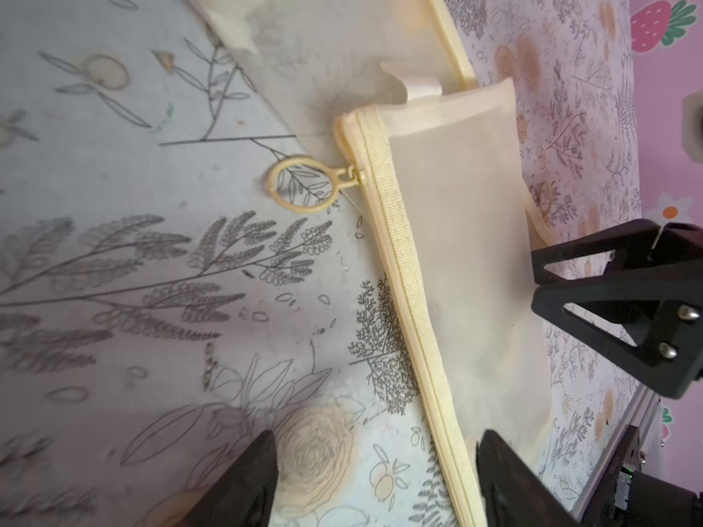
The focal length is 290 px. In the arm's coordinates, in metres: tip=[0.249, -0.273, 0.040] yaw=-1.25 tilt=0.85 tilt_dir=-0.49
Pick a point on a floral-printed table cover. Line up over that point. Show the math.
Floral-printed table cover: pixel (182, 319)
Spot straight below the gripper: (336, 413)
Offset right in the image ≈ -0.053 m
Offset up in the image ≈ 0.038 m
Image right, in the arm's axes = (cos(yaw), sin(yaw)) = (cos(-1.25), sin(-1.25)) = (0.315, -0.949)
Image up, in the arm's axes = (-sin(yaw), cos(yaw)) = (0.949, 0.315)
Move = offset right × image right + offset up × image up = -0.053 × (0.315, -0.949) + 0.038 × (0.949, 0.315) = (0.019, 0.062) m
Goal = tip + move = (0.249, -0.273) + (0.019, 0.062) = (0.268, -0.211) m
Length of the move = √(0.019² + 0.062²) = 0.065 m
Lined up to begin with (within 0.02 m)? 0.065 ≥ 0.02, so no
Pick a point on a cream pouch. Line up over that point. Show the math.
Cream pouch: pixel (432, 152)
Spot straight below the gripper: (336, 413)
Offset right in the image ≈ 0.049 m
Offset up in the image ≈ 0.111 m
Image right, in the arm's axes = (cos(yaw), sin(yaw)) = (cos(-1.25), sin(-1.25)) = (0.315, -0.949)
Image up, in the arm's axes = (-sin(yaw), cos(yaw)) = (0.949, 0.315)
Move = offset right × image right + offset up × image up = 0.049 × (0.315, -0.949) + 0.111 × (0.949, 0.315) = (0.121, -0.012) m
Goal = tip + move = (0.249, -0.273) + (0.121, -0.012) = (0.370, -0.285) m
Length of the move = √(0.121² + (-0.012)²) = 0.122 m
Lined up to begin with (within 0.02 m)? 0.122 ≥ 0.02, so no
